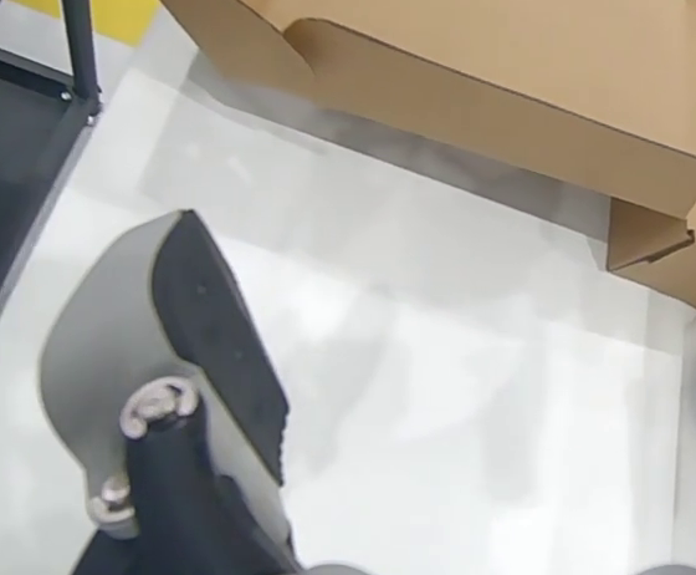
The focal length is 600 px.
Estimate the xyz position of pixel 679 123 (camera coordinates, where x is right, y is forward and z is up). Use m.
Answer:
(0.164, 0.266, 0.082)

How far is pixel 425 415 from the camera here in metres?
0.269

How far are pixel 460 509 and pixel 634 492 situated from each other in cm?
10.0

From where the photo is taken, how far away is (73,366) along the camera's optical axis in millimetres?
96

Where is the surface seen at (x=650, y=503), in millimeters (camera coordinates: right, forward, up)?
(154, 291, -114)

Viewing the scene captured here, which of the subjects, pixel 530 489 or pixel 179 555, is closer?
pixel 179 555

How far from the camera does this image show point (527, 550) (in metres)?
0.268

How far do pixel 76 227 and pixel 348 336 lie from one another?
0.112m

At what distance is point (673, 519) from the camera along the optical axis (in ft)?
0.961

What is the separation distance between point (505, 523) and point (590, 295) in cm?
12.4

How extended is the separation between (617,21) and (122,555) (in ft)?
1.001

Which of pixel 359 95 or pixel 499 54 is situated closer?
pixel 359 95

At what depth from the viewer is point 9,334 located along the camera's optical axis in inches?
9.23

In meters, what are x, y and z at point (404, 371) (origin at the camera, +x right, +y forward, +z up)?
(0.025, 0.270, -0.037)

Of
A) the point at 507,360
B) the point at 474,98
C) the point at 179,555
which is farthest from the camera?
the point at 507,360

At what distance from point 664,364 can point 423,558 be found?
17.0 cm

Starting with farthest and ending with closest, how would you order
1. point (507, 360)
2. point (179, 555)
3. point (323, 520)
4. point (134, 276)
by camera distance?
point (507, 360)
point (323, 520)
point (134, 276)
point (179, 555)

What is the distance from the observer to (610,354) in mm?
304

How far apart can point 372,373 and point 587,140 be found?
134mm

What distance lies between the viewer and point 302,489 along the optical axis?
249 millimetres

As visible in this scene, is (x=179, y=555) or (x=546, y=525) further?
(x=546, y=525)

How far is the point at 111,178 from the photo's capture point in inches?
10.03

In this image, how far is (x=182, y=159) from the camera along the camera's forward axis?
26.4 cm
